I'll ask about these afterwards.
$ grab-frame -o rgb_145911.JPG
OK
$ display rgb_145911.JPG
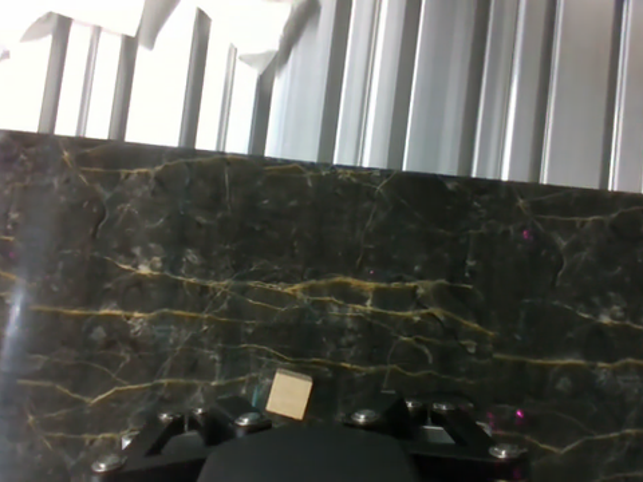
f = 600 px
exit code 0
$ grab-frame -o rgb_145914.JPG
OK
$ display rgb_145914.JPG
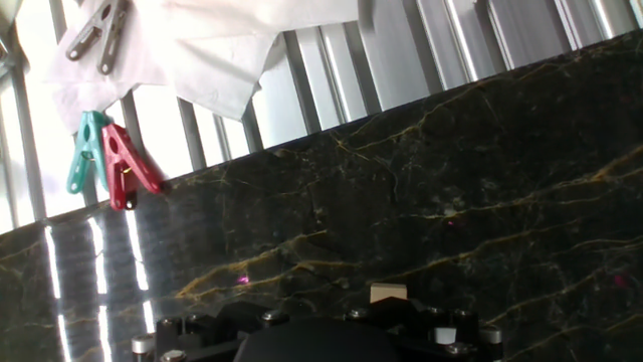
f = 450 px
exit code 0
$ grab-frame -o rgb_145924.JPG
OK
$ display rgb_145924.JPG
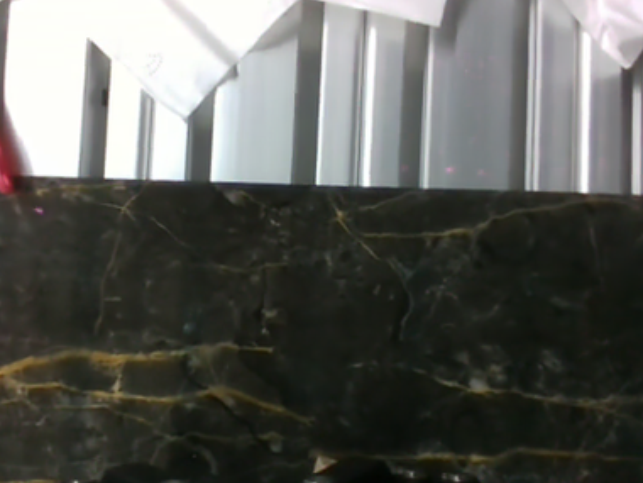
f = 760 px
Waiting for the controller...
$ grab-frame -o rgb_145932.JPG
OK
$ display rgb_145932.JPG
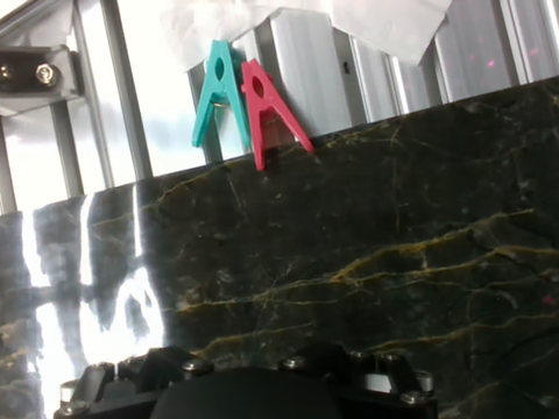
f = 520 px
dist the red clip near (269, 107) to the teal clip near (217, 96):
0.03 metres
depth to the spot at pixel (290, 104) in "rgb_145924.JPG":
0.29 metres
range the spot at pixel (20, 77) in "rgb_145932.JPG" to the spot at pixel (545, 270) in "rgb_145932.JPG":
0.28 metres
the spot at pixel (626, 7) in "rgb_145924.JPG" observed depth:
0.29 metres
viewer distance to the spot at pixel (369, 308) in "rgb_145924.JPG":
0.28 metres
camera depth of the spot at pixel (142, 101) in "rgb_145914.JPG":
0.31 metres
